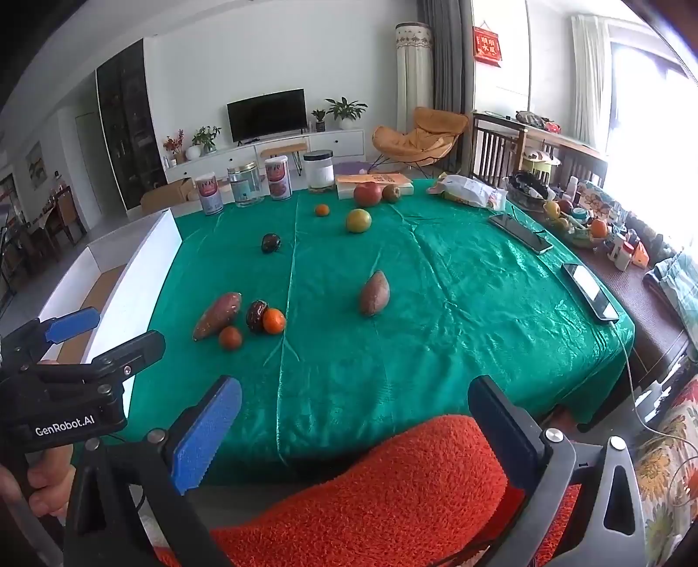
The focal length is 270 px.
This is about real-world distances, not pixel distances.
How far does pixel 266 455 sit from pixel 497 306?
1.188ft

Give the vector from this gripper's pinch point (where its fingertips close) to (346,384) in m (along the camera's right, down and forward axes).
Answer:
(-0.009, 0.057, 0.158)

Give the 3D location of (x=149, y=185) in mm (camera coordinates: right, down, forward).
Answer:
(-2531, -1428, 2394)

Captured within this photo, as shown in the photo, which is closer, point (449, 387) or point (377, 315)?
point (449, 387)

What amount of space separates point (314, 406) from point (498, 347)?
238 millimetres

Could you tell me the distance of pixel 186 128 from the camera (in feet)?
7.15

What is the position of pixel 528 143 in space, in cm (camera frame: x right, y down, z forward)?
(155.0, -138.9, 170.1)

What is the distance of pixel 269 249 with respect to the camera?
48.6 cm

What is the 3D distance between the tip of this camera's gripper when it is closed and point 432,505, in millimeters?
125

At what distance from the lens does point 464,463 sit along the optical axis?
168 millimetres

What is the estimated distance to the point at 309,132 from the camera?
2.53 metres

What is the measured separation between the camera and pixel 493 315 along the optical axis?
34.7 cm

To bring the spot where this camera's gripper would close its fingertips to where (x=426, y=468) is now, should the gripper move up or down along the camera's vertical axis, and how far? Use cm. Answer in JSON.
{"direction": "down", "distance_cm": 9.2}

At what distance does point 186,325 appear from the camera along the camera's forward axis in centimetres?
36.3

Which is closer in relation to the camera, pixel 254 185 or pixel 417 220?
pixel 417 220

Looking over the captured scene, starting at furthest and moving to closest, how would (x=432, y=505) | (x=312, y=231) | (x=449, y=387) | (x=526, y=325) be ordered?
(x=312, y=231) > (x=526, y=325) > (x=449, y=387) > (x=432, y=505)

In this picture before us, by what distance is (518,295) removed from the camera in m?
0.37

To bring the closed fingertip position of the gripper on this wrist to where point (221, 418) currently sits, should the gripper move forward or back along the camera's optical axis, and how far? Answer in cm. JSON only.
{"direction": "back", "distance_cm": 4.1}

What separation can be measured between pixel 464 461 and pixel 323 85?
321.1 cm

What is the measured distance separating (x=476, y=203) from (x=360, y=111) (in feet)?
8.52

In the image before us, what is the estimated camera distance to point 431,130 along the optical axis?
2.07m

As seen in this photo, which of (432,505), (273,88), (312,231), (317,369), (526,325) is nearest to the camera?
(432,505)

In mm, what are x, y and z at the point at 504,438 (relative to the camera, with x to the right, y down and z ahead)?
(52, 48, 73)

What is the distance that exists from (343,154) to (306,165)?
2.34 m

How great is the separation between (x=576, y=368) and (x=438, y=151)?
1.93 meters

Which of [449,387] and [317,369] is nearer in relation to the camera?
[449,387]

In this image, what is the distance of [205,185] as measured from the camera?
61.5cm
